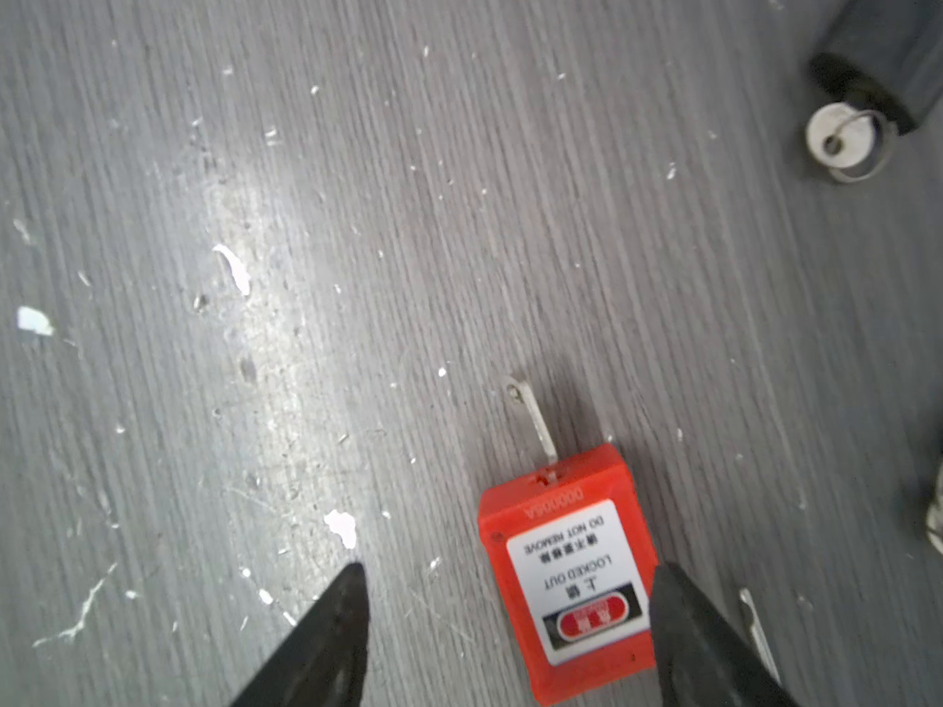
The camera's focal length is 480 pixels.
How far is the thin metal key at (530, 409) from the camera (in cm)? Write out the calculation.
Real size ≈ 2.4 cm
Opposite edges: (510, 376), (558, 454)
Apparent size = √((558 - 510)² + (454 - 376)²) = 92 px
Depth = focal length × real size / apparent size = 480 × 2.4 / 92 = 12.5 cm
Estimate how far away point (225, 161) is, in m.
0.14
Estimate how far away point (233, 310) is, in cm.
13.7
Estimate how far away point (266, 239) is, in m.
0.14
